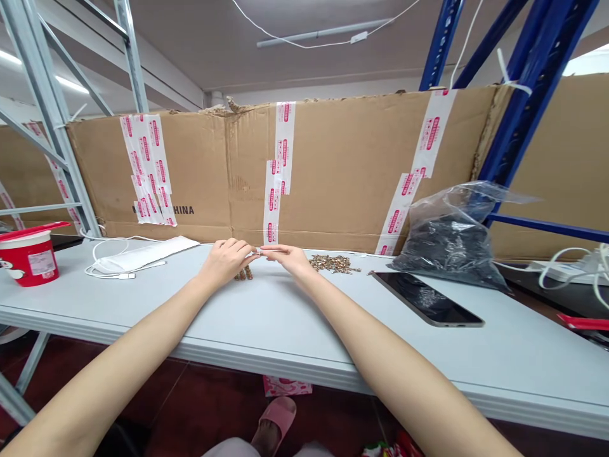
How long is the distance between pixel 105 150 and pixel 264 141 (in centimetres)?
48.0

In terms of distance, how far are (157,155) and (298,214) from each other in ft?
1.52

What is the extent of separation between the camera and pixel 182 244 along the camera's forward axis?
52.9 cm

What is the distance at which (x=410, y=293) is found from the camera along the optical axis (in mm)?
559

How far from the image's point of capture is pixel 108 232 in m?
0.58

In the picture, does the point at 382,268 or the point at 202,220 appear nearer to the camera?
the point at 382,268

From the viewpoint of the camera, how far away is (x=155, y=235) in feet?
1.95

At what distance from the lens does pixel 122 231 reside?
0.58m

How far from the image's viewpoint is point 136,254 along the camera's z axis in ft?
1.43

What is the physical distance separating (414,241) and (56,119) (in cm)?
104.5

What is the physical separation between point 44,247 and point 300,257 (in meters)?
0.52

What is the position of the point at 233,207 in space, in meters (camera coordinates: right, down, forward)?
(-0.214, -0.084, 0.565)

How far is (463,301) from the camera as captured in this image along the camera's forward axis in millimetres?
405

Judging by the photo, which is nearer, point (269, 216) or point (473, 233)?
point (473, 233)

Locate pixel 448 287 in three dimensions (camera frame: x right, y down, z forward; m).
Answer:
(0.262, 0.148, 0.459)

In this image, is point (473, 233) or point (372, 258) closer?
point (473, 233)

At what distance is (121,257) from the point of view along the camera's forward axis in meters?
0.41

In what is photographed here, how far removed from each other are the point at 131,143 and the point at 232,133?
0.994 feet

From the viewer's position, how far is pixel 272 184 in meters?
0.54

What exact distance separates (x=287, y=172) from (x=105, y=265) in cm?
54.2

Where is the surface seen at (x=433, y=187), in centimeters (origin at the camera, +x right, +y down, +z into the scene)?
(29.6, -13.1, 56.8)
